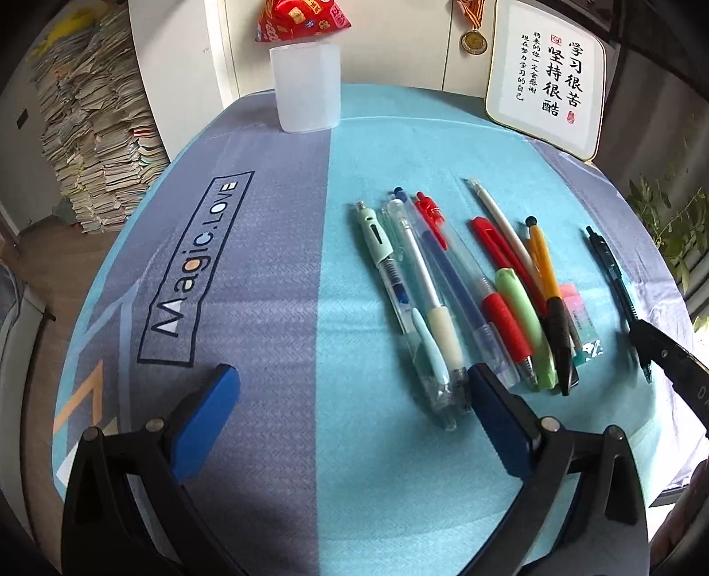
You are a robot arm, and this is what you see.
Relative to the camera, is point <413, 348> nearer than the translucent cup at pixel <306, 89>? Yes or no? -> Yes
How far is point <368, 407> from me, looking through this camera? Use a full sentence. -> The distance between the lens and point <368, 407> is 104 mm.
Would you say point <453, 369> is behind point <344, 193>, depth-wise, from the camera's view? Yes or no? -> No
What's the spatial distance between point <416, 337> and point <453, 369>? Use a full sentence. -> Point <416, 337> and point <453, 369> sit about 22 mm from each other.
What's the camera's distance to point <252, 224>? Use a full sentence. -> The distance between the lens and point <252, 224> is 163 mm.
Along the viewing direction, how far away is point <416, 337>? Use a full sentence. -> Along the camera's viewing axis, point <416, 337> is 119 mm out.
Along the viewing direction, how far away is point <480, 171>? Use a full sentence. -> Point <480, 171> sits 208 mm from the camera.
